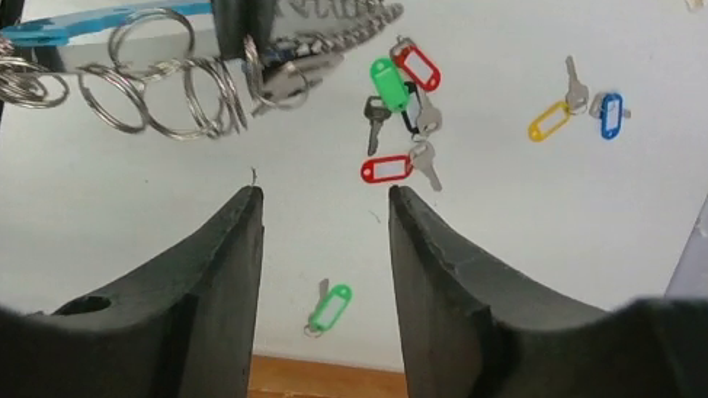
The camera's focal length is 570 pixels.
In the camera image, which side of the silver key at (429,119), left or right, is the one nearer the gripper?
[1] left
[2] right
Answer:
[1] left
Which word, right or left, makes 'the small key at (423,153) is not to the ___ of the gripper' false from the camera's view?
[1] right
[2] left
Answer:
[1] right
